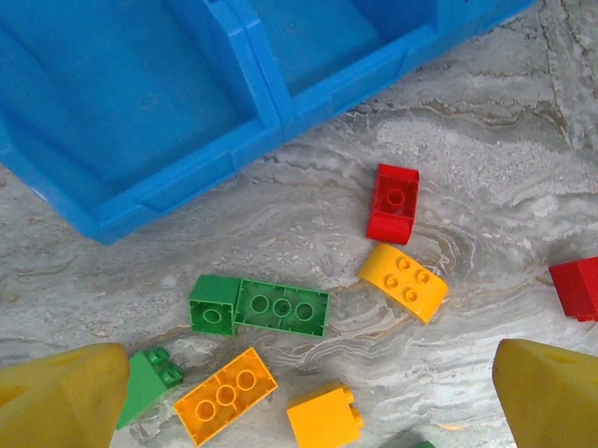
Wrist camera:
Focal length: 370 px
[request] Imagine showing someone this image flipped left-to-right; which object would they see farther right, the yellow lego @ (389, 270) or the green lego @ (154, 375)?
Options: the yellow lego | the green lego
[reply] the green lego
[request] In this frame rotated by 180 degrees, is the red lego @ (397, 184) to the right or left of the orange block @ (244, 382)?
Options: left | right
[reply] left
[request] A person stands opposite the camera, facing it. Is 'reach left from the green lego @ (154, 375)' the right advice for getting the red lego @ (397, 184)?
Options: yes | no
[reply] yes
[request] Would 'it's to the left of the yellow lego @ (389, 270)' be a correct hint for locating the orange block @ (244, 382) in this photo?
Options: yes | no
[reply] yes
